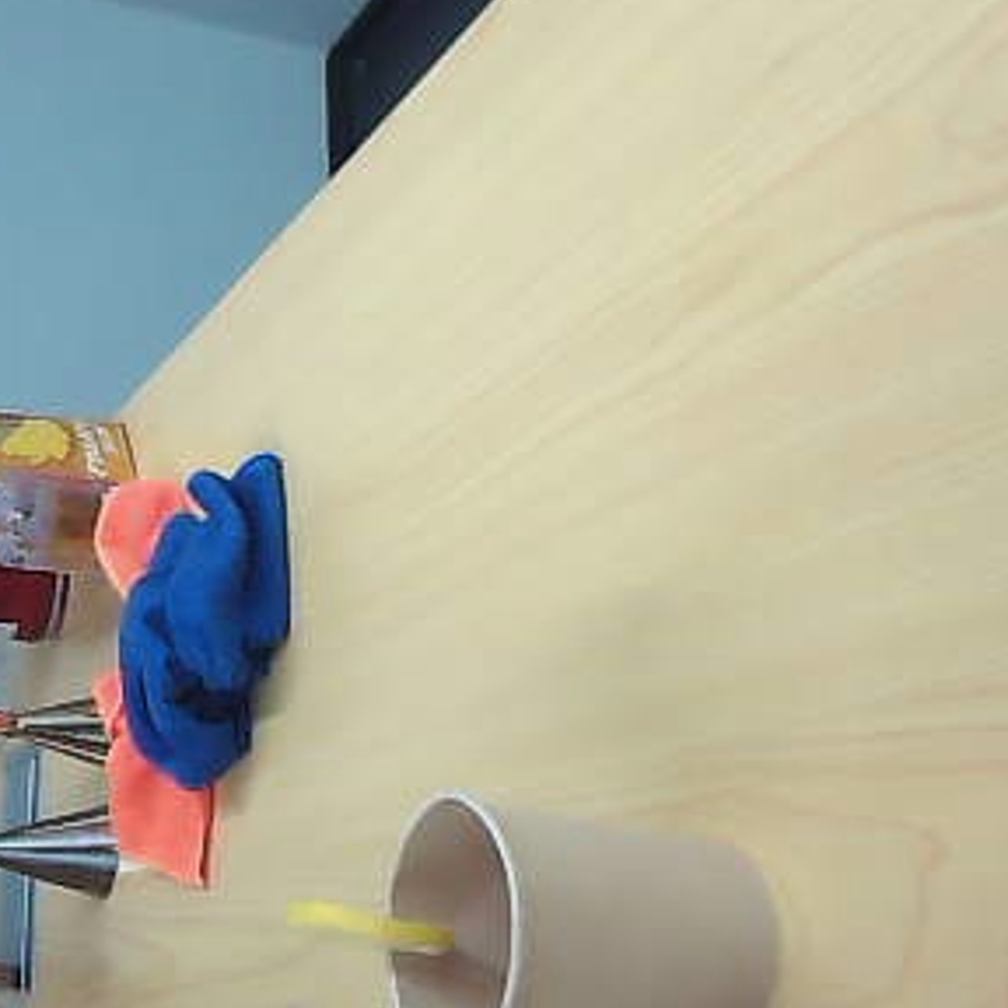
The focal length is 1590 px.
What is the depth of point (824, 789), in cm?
44.9
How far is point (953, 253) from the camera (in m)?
0.43
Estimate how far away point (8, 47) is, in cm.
253.8
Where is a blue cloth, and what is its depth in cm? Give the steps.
Pixel: (204, 610)
Edge pixels: (157, 765), (260, 457)
Span in the image = √((260 − 157)² + (765 − 457)²) = 325 px
Physical span ≈ 17.1 cm
Depth = focal length × physical span ÷ span in the image = 1590 × 17.1 ÷ 325 = 83.7 cm
